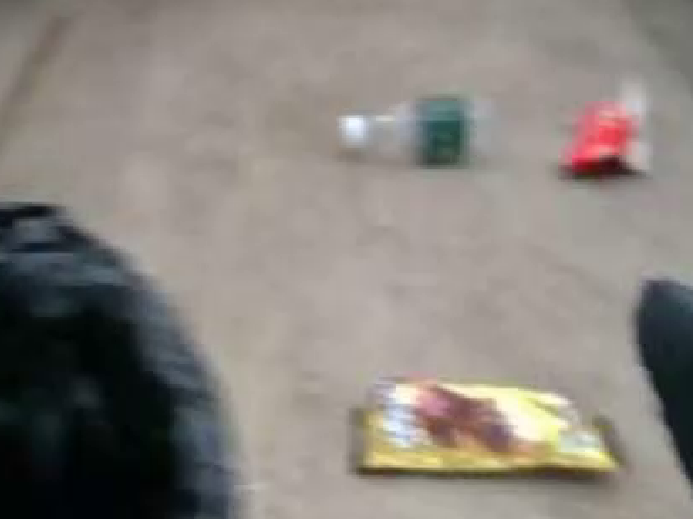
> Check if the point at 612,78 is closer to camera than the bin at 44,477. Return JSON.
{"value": false}
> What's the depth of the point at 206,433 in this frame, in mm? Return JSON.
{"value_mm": 270}
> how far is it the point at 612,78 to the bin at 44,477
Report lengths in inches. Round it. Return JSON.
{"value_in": 44}
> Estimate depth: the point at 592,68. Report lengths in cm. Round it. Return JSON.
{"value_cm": 132}
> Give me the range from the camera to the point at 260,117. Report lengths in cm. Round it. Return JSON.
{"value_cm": 112}
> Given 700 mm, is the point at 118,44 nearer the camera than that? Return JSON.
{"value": false}
